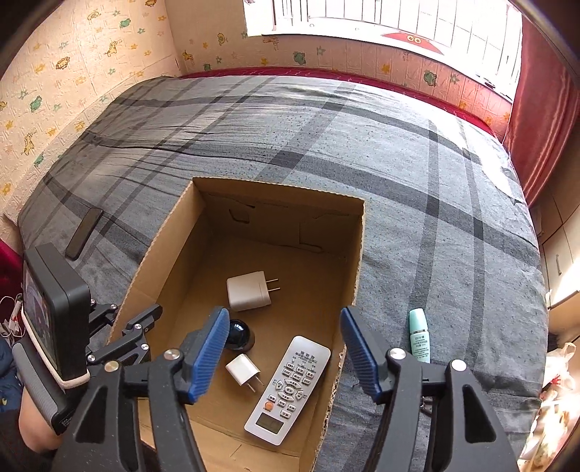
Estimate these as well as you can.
closer one? the bedspread seen at [417, 174] / the white remote control seen at [288, 389]
Answer: The white remote control.
closer one? the white charger seen at [249, 291] / the smaller white plug seen at [242, 369]
Answer: The smaller white plug.
closer one? the cardboard box seen at [174, 232] / point [176, 186]
Answer: The cardboard box seen at [174, 232].
closer one? point [273, 174] / point [269, 211]
Answer: Point [269, 211].
closer one? point [141, 231] / point [443, 341]
Answer: Point [443, 341].
closer one? point [431, 279] / the mint-green tube seen at [419, 340]
Answer: The mint-green tube seen at [419, 340].
I'm checking: point [429, 262] further than 150 mm from the camera? Write 1 for yes and 0 for no.
Answer: 1
I'd like to know the distance between the white charger seen at [249, 291] and the white remote control seen at [288, 389]. In mm, please.
Answer: 124 mm.
